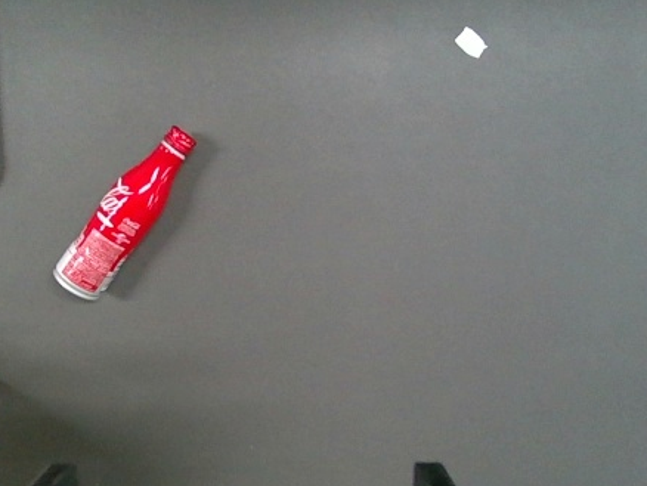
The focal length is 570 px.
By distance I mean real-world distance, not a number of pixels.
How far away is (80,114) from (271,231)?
223mm

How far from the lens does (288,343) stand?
0.598m

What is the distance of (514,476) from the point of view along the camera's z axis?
2.090ft

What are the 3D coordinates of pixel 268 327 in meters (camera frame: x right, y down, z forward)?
(-0.059, 0.089, 0.595)

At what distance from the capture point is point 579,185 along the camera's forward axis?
0.611 metres

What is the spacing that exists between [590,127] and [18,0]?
58.1cm

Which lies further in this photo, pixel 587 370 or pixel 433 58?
pixel 587 370

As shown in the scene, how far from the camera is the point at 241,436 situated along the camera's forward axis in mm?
604

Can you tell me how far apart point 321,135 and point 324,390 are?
10.56 inches

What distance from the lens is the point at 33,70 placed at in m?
0.548

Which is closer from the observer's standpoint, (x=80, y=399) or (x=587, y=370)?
(x=80, y=399)

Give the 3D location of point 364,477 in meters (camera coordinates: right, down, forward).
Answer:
(0.045, 0.261, 0.621)

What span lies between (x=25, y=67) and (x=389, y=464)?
1.842 feet

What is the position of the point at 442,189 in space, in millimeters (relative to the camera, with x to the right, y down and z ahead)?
(120, -53, 598)

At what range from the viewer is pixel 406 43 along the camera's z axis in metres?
0.580

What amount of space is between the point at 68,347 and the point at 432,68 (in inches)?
18.54

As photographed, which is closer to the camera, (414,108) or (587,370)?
(414,108)

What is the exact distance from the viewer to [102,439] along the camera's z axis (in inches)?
23.21

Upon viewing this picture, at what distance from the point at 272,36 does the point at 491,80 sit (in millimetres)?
222

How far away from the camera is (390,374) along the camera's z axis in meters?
0.612

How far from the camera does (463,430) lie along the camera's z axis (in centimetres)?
62.6
